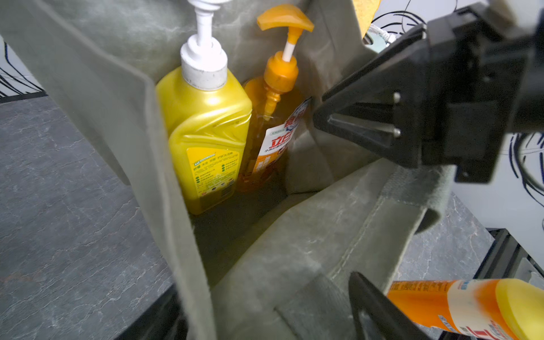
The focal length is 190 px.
From the hand's current position, the yellow bottle near 204,103 is to the left.
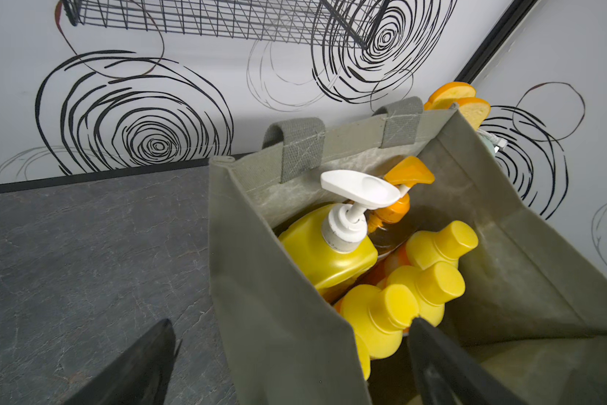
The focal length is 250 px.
From the hand's current position, the bag near 540,318 is to the right.
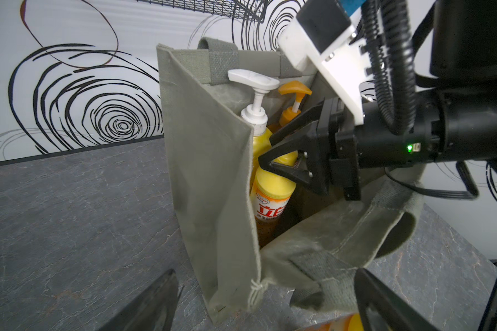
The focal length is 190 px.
From the hand's current position, the yellow pump bottle near 296,87 is to the right.
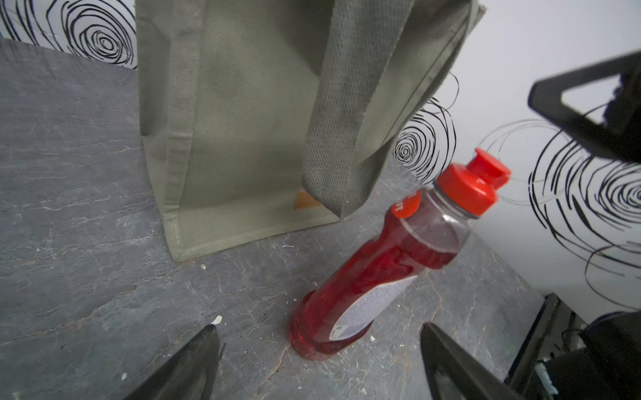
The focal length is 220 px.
From the hand's current position, the bag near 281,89 is to the left.
